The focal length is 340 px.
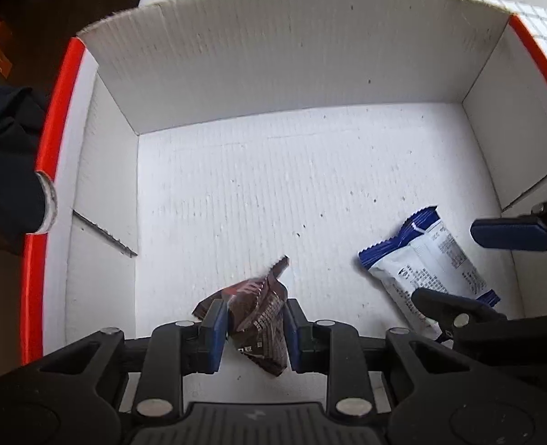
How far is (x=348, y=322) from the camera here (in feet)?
0.646

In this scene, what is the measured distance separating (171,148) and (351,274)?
154 mm

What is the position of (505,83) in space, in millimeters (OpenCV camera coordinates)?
(163, -96, 181)

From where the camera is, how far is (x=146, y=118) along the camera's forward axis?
227 mm

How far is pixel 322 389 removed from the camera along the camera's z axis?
0.184 metres

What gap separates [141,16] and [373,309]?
8.59 inches

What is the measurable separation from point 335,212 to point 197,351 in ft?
0.472

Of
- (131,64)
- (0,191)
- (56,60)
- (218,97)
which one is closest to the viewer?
(131,64)

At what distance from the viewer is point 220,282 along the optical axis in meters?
0.208

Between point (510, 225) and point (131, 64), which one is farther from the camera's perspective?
point (131, 64)

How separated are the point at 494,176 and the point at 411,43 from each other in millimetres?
117

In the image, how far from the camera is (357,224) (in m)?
0.217

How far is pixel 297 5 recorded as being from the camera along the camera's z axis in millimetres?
162

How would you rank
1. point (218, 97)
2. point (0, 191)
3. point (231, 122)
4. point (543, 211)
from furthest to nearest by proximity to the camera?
point (0, 191) → point (231, 122) → point (218, 97) → point (543, 211)

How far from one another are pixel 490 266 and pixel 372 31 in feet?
0.574

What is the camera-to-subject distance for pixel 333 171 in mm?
230

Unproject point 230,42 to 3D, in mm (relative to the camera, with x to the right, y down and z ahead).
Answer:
(-25, -107, 181)

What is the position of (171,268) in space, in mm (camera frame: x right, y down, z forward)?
(-65, 30, 211)

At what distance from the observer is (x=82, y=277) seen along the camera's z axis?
14.1cm

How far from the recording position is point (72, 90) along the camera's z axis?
0.142 meters

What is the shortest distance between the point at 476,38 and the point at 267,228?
0.197 m

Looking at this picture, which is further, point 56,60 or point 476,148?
point 56,60

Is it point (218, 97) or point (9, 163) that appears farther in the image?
point (9, 163)
